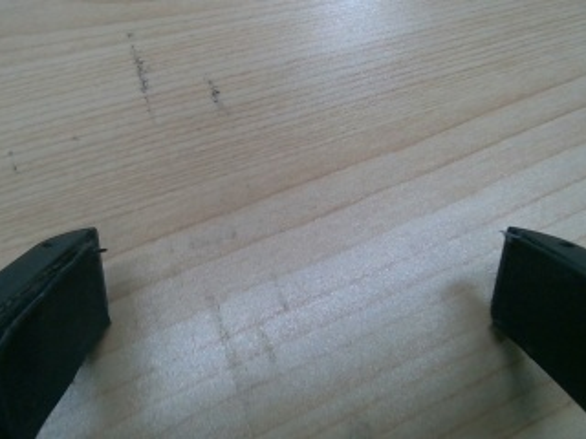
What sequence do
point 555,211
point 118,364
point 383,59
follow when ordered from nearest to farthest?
point 118,364, point 555,211, point 383,59

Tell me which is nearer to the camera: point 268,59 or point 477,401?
point 477,401

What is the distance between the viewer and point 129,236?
0.325 ft

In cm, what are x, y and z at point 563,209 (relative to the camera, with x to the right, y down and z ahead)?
(7.2, -0.3, 11.3)

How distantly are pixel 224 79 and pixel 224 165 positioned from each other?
0.03 metres

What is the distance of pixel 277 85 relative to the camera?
0.12 m

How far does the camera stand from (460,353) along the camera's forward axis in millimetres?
94

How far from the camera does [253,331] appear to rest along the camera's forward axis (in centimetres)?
9.2

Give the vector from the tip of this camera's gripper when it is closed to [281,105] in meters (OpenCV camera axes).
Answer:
(-0.003, -0.042, 0.009)

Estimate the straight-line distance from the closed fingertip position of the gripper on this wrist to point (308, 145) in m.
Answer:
0.03

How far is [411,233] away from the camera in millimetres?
106

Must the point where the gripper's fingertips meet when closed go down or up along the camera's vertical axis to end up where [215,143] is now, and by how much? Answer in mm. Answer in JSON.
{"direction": "up", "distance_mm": 29}

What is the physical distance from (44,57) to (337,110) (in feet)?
0.32

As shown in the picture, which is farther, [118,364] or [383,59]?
[383,59]

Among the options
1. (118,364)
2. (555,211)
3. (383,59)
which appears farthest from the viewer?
(383,59)

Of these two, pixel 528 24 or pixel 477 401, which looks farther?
pixel 528 24

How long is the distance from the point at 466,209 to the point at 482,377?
0.04m

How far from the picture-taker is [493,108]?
128 millimetres

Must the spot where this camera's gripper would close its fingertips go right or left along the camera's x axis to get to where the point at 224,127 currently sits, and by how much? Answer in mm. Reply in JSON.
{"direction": "left", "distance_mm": 20}

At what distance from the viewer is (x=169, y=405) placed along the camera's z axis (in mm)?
84

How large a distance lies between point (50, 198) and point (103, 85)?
0.04 meters

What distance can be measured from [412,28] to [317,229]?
8.6cm

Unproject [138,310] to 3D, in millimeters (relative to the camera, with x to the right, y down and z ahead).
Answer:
(-37, 22, 92)

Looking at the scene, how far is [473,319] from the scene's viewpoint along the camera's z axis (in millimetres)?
98

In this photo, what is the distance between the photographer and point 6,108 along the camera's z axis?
0.372ft

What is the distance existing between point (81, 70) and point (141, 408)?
104mm

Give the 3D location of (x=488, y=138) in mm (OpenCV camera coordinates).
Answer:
(57, -24, 122)
